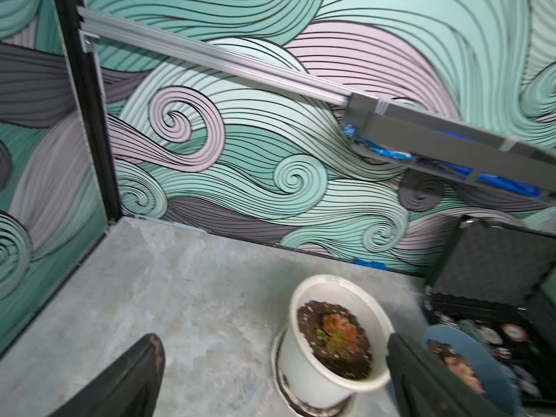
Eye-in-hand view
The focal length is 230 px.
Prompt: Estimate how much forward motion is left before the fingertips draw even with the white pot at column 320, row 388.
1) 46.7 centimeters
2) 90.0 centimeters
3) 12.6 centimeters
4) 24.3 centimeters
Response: 3) 12.6 centimeters

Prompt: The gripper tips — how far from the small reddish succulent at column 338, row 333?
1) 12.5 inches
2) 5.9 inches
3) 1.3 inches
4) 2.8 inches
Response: 1) 12.5 inches

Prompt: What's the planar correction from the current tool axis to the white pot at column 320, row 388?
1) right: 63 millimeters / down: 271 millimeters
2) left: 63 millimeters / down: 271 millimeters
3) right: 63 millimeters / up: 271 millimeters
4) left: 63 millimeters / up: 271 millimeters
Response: 1) right: 63 millimeters / down: 271 millimeters

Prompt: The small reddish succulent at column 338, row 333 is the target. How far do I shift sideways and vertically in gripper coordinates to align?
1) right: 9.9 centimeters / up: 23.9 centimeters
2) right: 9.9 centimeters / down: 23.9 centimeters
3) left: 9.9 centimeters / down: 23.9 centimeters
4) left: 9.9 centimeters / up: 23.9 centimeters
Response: 2) right: 9.9 centimeters / down: 23.9 centimeters

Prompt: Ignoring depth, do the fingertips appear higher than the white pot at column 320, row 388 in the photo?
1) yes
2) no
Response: 1) yes

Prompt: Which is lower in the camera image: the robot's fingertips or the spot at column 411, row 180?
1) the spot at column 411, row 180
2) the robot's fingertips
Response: 2) the robot's fingertips

